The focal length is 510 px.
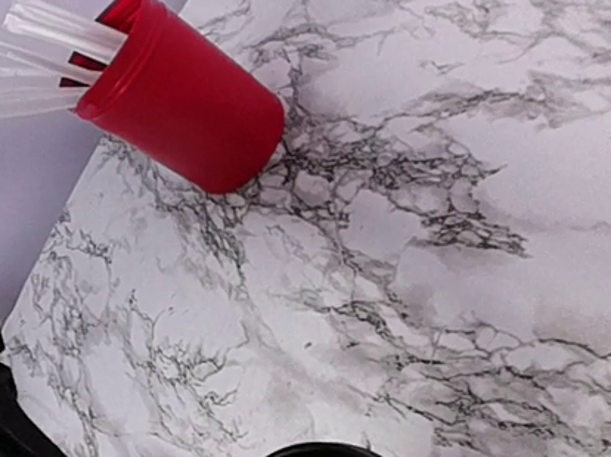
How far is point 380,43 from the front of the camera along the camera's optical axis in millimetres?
389

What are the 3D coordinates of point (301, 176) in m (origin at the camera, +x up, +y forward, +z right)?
(0.039, 0.380, -0.003)

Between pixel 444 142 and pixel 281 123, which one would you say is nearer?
pixel 444 142

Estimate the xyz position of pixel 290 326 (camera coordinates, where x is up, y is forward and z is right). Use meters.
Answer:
(-0.064, 0.331, -0.010)

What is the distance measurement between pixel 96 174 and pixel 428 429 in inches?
19.74

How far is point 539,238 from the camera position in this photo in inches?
10.15

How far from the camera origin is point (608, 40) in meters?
0.273

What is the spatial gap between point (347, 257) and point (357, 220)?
0.026 metres

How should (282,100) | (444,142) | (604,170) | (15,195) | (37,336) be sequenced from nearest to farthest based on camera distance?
(604,170) → (444,142) → (282,100) → (37,336) → (15,195)

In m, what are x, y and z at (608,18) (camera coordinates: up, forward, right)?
(0.139, 0.278, 0.201)

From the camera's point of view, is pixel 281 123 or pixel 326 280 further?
pixel 281 123

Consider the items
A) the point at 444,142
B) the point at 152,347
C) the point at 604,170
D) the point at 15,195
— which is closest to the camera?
the point at 604,170

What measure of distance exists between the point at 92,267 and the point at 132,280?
0.087 meters

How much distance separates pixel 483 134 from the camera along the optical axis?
0.303 m

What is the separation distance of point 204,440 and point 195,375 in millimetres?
51

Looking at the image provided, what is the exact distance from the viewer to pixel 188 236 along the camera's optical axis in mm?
431

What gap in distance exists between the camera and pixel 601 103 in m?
0.262

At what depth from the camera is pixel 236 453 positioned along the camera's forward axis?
0.311 meters

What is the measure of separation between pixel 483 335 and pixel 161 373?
9.91 inches

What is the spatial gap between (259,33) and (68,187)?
0.362m

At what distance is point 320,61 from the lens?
42.3 centimetres

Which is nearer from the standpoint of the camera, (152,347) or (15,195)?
(152,347)

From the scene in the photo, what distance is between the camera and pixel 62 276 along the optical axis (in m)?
0.549
